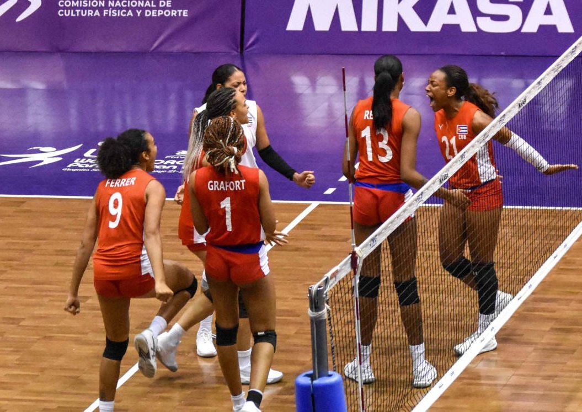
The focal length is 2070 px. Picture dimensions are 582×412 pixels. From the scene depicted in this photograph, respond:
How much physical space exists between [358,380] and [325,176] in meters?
11.8

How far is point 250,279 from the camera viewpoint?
1209cm

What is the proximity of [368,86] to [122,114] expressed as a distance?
157 inches

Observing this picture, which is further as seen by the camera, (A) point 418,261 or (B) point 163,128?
(B) point 163,128

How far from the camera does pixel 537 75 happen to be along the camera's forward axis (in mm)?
31641

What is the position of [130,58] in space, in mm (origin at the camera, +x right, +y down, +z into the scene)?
(-2781, -2561, 35781)

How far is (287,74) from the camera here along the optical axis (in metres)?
33.5

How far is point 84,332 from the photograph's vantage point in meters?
16.0

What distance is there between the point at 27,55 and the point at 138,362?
23848 millimetres

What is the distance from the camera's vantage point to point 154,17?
35750mm

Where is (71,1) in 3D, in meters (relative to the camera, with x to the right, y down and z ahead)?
(-3.80, -3.55, 35.81)

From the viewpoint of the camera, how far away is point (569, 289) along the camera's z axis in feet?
56.2

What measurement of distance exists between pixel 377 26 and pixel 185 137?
24.8 feet

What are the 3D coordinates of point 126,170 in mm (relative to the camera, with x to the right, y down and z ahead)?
(-1012, -217, 12680)

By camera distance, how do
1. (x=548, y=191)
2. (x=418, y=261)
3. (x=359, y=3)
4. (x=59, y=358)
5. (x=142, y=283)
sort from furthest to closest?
(x=359, y=3) → (x=548, y=191) → (x=418, y=261) → (x=59, y=358) → (x=142, y=283)

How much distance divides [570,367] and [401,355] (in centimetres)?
129

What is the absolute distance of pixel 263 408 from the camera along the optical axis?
1334cm

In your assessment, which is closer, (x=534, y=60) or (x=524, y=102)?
(x=524, y=102)

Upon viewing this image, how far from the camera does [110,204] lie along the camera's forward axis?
12.5m

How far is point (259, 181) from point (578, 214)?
869 cm

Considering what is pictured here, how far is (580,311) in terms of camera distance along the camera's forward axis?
1617cm

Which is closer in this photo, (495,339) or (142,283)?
(142,283)

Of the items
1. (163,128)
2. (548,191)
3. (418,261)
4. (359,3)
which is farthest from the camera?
(359,3)
